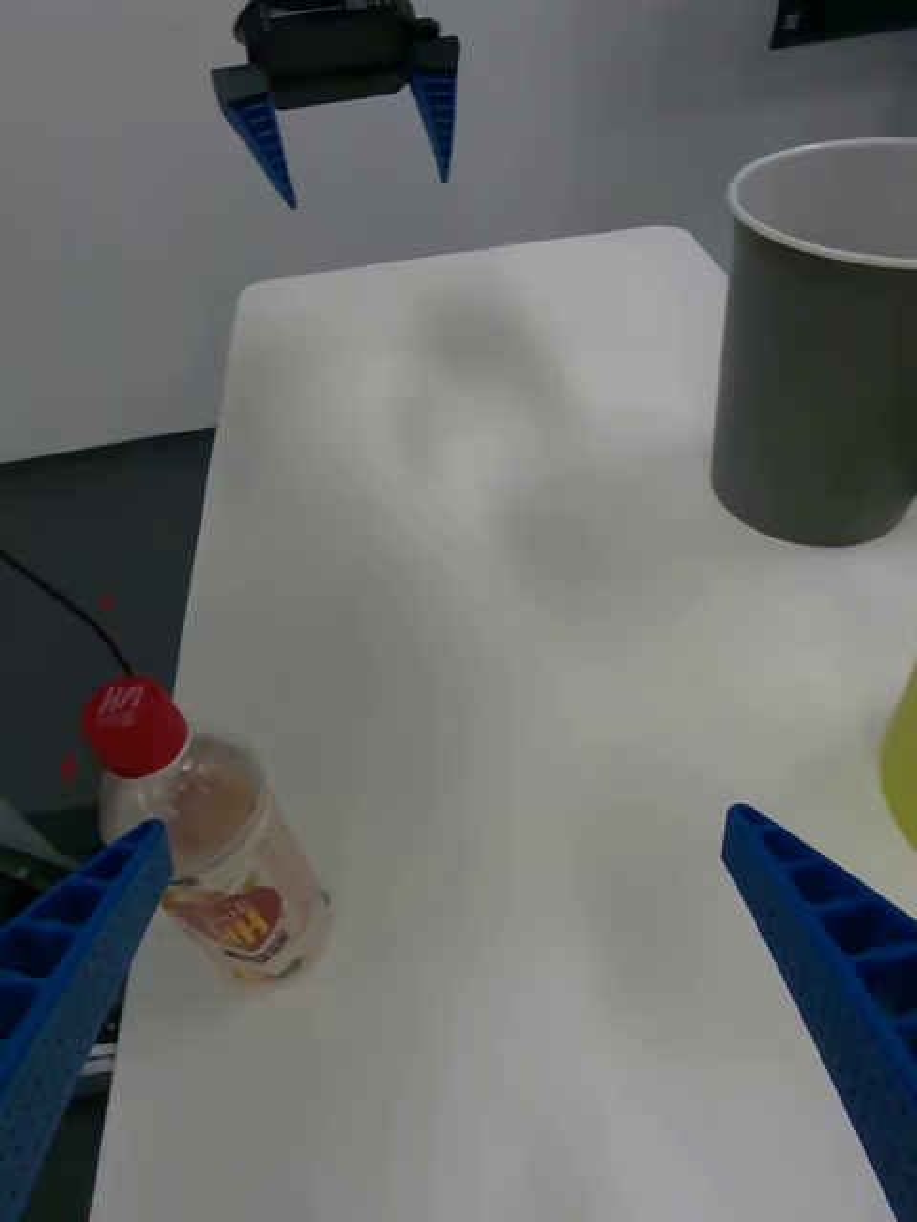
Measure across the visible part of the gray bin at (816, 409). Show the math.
Physical size ≈ 28.5 cm
Edges: (814, 146), (814, 543)
Size in the image = 543 − 146 = 397 px
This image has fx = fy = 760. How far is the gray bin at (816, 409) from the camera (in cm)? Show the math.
Depth = focal length × physical size / size in the image = 760 × 28.5 / 397 = 54.6 cm
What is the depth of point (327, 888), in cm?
42.8
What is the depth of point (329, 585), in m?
0.60
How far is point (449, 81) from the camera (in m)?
0.53
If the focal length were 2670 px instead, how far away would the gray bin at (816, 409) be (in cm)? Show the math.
Depth = focal length × physical size / size in the image = 2670 × 28.5 / 397 = 191.7 cm
